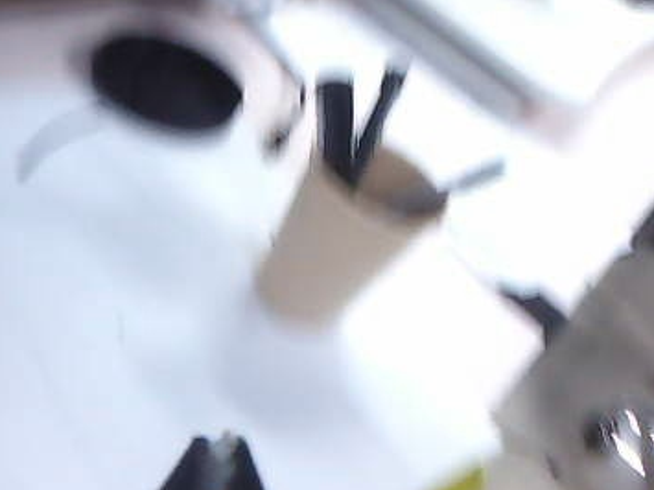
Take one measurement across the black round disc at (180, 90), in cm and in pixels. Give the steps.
Physical span ~ 9.5 cm
Opposite edges: (95, 48), (231, 116)
Apparent span = sqrt((231 - 95)**2 + (116 - 48)**2) = 152 px
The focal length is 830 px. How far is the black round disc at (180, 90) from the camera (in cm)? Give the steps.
Distance from the camera = focal length * physical span / apparent span = 830 * 9.5 / 152 = 51.9 cm
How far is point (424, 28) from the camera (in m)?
0.787
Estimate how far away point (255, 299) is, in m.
0.434
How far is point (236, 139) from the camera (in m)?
0.543
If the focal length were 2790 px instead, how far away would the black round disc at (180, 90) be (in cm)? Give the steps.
Distance from the camera = focal length * physical span / apparent span = 2790 * 9.5 / 152 = 174.4 cm
